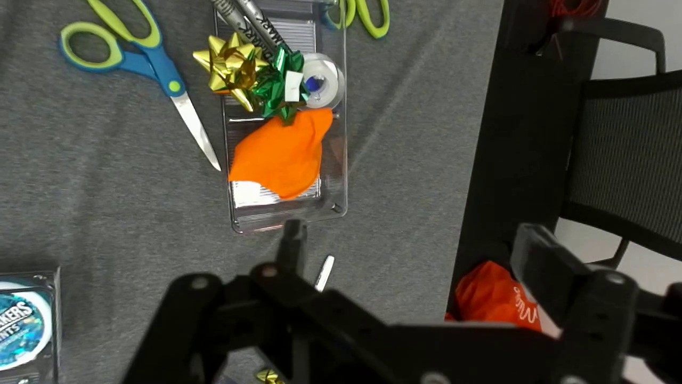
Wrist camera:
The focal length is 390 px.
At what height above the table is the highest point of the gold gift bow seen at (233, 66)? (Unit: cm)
9.1
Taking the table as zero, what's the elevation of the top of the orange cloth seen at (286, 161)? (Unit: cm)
8.3
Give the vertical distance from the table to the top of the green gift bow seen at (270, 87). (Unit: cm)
10.4
